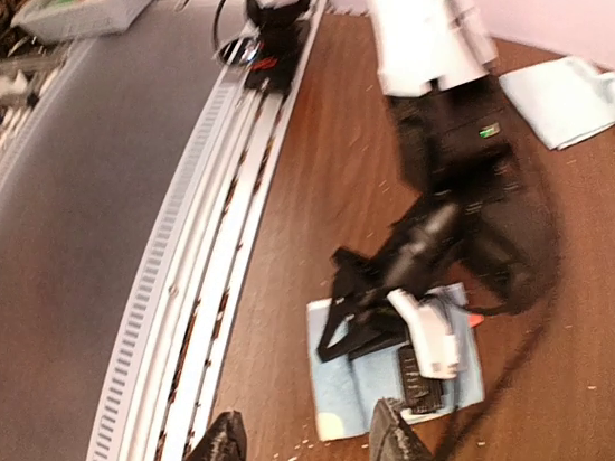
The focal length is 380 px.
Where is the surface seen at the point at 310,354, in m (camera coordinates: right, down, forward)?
(0.003, 0.122, 0.362)

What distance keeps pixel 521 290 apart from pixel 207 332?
30.0 centimetres

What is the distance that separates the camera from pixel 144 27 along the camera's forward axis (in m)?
0.637

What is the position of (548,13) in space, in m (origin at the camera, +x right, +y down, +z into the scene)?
(0.472, -0.420, 0.552)

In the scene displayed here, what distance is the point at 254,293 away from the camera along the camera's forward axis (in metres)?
0.397

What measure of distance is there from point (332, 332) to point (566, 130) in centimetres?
45.4

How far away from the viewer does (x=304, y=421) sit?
0.337 meters

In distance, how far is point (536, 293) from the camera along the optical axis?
0.229 metres

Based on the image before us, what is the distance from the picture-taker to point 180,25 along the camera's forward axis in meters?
0.626

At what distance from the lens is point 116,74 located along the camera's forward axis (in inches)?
22.64

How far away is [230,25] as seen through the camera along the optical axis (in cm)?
61.0

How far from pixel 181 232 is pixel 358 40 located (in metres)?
0.414

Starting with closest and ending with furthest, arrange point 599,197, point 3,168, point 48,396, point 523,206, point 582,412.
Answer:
point 523,206 < point 582,412 < point 48,396 < point 599,197 < point 3,168

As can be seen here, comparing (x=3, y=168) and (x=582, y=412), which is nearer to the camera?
(x=582, y=412)

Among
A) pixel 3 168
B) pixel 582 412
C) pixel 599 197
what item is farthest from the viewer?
pixel 3 168

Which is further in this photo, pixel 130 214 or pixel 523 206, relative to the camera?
pixel 130 214

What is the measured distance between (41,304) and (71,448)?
0.603 ft

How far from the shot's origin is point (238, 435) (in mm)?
81

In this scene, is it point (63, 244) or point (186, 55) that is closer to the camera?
point (63, 244)

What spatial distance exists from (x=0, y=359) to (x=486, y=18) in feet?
3.257

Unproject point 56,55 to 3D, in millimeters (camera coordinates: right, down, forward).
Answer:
(-538, -375, 629)

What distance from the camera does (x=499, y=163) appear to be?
24.7 cm

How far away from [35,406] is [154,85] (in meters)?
0.501
